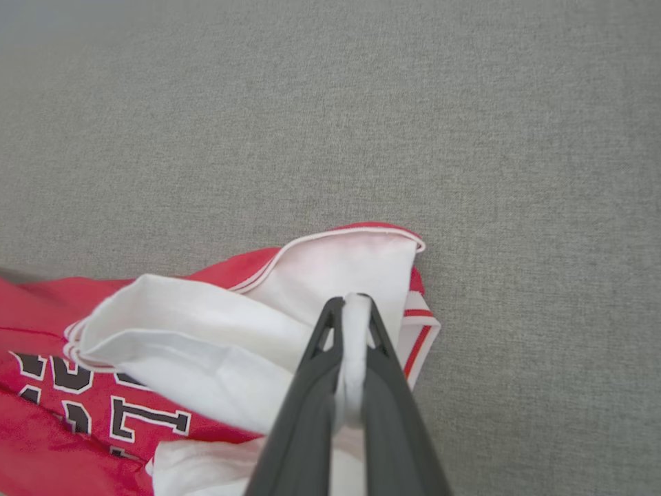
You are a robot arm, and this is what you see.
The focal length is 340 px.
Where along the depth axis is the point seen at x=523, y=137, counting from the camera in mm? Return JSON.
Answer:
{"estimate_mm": 181}
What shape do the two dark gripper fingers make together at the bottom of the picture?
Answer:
They form a narrow, upside-down V that tapers towards the top.
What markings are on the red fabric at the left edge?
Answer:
Black characters with white outlines
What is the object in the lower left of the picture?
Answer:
A red and white jersey
